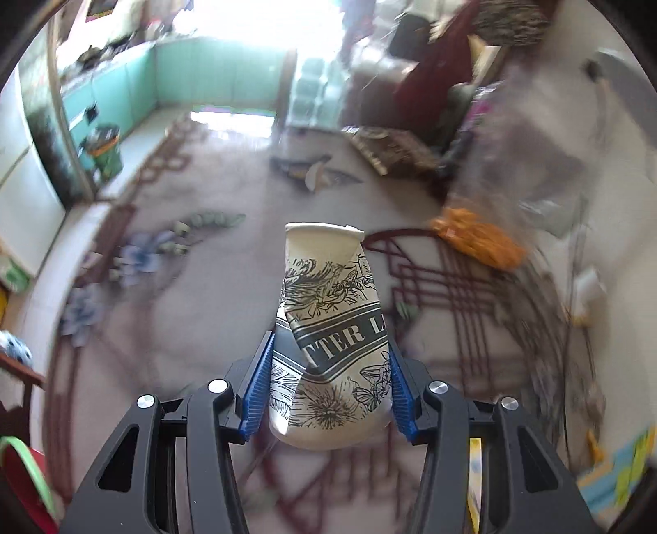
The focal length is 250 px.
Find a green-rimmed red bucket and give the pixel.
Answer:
[21,485]

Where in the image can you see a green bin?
[105,150]

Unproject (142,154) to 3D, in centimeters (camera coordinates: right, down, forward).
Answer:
(-136.0, -88.9, 130.8)

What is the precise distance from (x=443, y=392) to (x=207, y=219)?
0.882 feet

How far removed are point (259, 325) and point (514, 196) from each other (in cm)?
35.7

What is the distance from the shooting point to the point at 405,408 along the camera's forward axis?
0.238 ft

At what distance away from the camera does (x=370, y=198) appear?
0.330 meters

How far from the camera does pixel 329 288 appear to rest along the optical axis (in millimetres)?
101

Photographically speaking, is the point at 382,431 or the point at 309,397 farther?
the point at 382,431

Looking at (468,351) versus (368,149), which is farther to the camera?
(368,149)

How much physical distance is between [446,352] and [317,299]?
0.668 feet

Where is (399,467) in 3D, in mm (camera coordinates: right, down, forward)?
(62, 168, 169)

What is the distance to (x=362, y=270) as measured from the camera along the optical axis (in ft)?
0.368

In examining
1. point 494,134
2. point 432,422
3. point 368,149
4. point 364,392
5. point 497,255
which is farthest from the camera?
point 368,149

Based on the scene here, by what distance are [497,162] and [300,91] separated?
787 mm

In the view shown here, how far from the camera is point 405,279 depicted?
0.273 meters

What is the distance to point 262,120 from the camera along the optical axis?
0.384 metres

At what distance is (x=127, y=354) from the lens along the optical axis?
0.162 metres

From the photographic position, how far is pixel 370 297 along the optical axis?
0.352 ft
